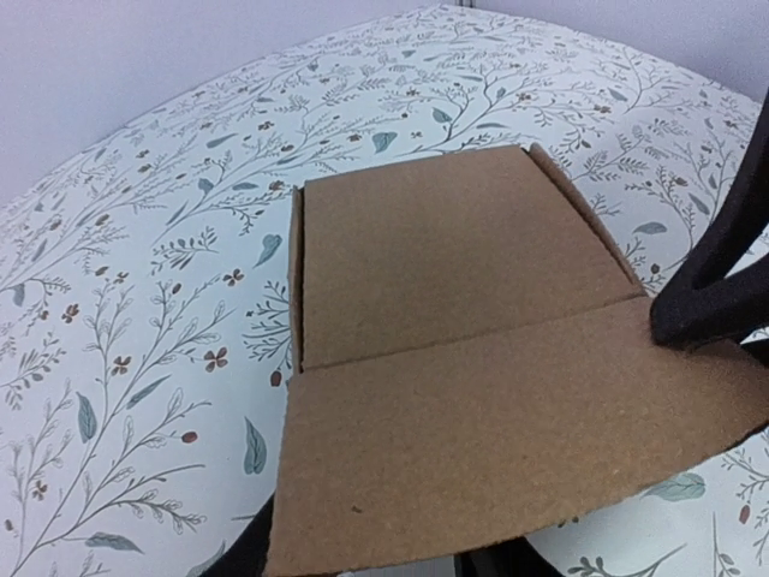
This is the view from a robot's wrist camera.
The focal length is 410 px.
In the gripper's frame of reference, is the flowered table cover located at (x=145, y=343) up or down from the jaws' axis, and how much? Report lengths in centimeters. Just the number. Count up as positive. -2.9
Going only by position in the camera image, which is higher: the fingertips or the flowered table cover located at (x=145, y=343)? the flowered table cover located at (x=145, y=343)
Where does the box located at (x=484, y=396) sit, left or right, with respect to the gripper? right
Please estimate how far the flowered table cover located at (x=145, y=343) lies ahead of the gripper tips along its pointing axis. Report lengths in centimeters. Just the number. 10.6
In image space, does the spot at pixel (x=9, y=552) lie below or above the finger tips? below
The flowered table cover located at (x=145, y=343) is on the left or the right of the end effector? left
